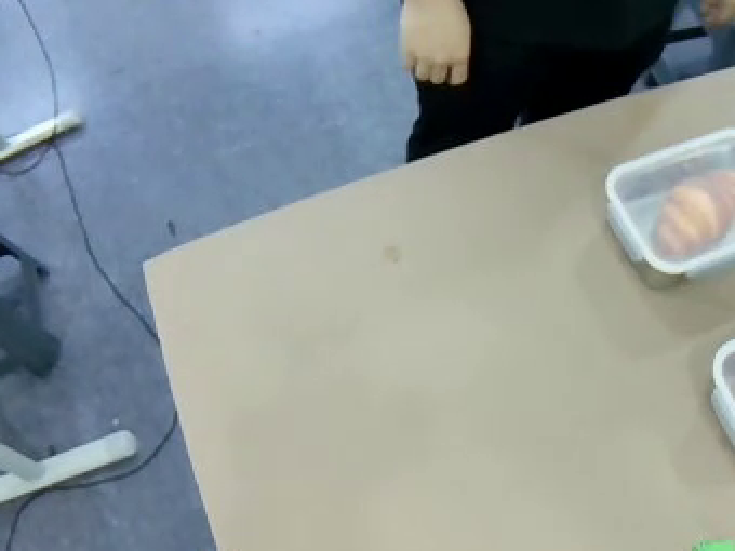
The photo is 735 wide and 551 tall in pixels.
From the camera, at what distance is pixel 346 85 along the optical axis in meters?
2.09

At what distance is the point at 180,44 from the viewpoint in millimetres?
2248

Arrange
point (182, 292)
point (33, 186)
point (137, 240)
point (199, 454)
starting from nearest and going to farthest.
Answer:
point (199, 454)
point (182, 292)
point (137, 240)
point (33, 186)

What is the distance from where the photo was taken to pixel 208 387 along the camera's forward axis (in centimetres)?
76.8

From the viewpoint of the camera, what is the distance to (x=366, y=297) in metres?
0.79

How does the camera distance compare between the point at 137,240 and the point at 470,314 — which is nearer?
the point at 470,314

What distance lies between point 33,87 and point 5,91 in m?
0.11

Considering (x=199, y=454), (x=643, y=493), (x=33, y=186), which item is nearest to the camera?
(x=643, y=493)

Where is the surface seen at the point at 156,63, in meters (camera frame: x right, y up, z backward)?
(-0.631, 0.630, -2.226)

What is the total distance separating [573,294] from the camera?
30.14 inches

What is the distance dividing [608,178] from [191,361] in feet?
1.51

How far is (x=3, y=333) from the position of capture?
5.443 feet

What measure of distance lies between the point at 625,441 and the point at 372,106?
1499 mm

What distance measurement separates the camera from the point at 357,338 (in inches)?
30.22

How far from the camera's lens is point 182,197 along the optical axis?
1.99m

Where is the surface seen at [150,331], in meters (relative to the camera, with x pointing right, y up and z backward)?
(-0.521, -0.126, -1.829)

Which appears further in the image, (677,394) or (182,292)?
(182,292)

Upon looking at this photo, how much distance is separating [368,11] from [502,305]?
1663mm

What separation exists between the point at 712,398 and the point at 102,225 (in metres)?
1.68

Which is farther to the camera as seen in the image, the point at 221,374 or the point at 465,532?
the point at 221,374

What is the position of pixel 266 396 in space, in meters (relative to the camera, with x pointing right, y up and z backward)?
(-0.099, -0.116, -0.755)

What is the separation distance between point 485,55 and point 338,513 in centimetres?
57.6

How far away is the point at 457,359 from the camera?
745 mm
